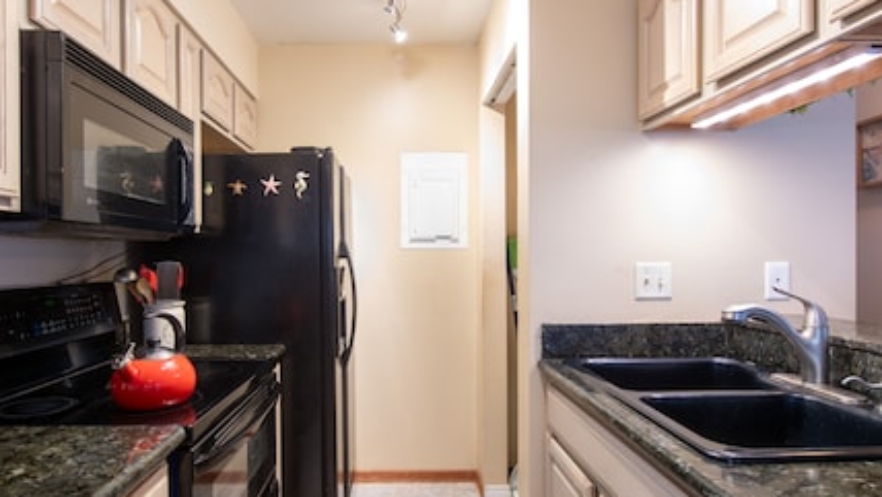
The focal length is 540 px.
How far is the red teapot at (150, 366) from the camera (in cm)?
130.4
